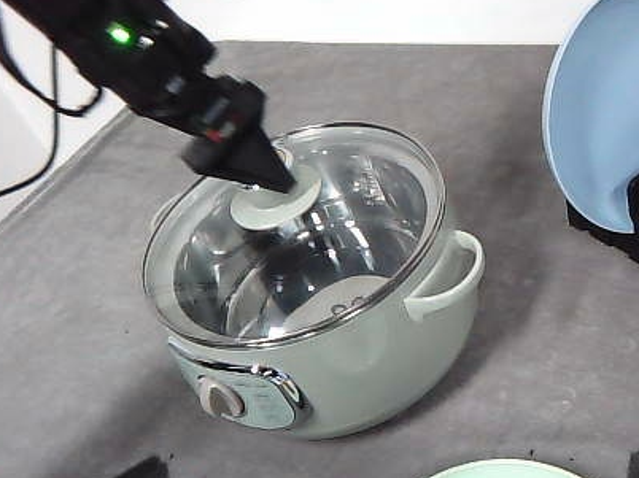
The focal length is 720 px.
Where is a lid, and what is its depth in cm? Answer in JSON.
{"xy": [248, 267], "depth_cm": 62.8}
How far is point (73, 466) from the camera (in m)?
0.629
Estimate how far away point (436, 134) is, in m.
0.811
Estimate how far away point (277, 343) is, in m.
0.473
